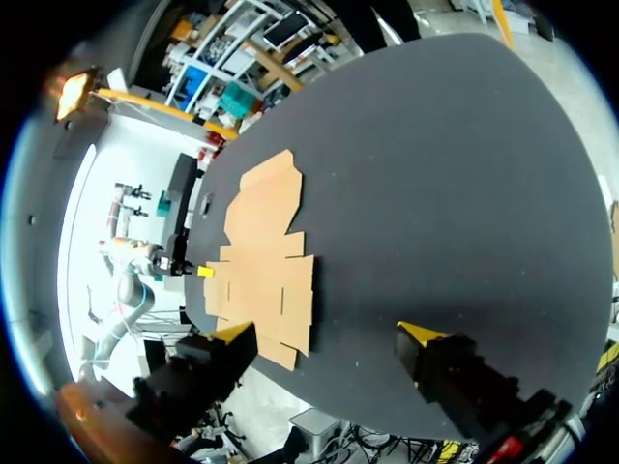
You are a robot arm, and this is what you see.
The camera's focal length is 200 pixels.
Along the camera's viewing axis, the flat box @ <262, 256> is 36 centimetres out.
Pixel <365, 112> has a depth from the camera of 27 centimetres.
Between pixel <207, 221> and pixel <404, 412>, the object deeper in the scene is pixel <207, 221>.
